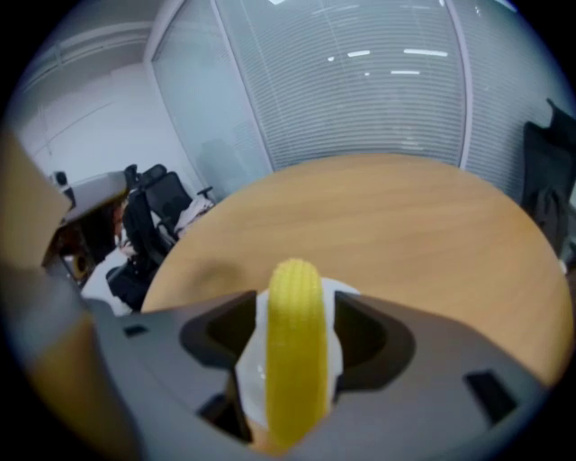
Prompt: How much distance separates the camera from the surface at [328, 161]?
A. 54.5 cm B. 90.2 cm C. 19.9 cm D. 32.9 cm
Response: A

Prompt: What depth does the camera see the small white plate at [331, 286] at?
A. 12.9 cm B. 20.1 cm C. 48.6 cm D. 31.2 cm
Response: A

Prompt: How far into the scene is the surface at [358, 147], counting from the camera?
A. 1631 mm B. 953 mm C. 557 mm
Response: C

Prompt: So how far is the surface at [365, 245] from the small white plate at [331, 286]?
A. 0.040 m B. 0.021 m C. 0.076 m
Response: C

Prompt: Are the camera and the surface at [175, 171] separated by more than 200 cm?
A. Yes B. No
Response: B

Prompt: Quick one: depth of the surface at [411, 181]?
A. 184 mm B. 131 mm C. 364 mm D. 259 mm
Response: D

